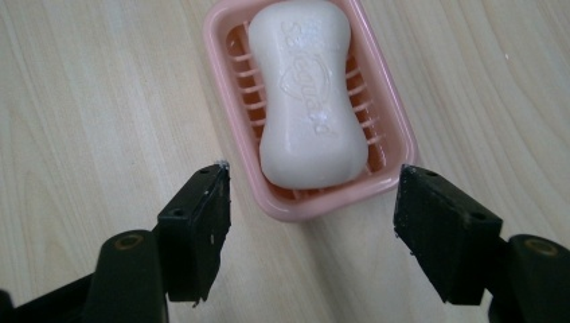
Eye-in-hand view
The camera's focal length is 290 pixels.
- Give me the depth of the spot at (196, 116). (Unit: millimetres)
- 176 millimetres or so.
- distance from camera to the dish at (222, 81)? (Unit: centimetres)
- That's 14 centimetres.
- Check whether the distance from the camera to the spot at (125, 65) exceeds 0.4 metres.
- no
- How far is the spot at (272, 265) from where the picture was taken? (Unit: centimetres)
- Around 17 centimetres.
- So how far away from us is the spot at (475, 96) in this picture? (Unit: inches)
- That's 7 inches.
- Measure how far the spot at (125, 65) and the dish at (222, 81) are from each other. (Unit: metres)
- Roughly 0.08 metres.
